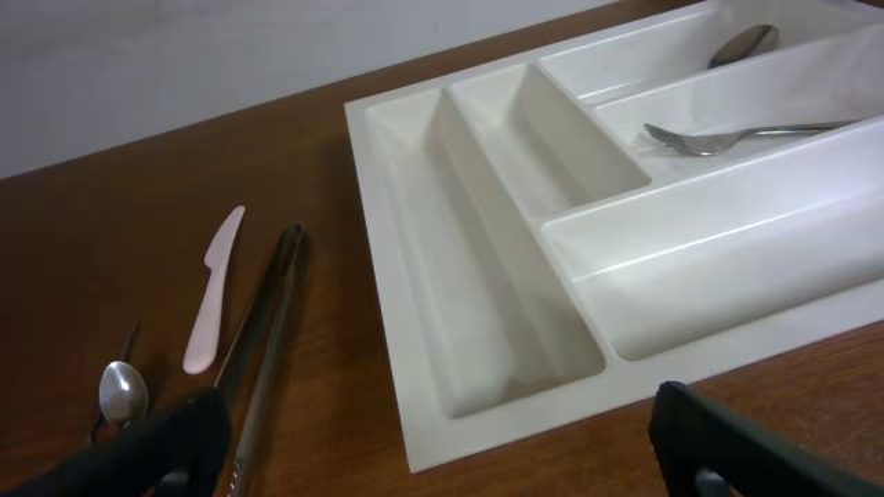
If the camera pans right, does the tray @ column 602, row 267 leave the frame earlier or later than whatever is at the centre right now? later
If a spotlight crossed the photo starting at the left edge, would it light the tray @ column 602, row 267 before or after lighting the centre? after
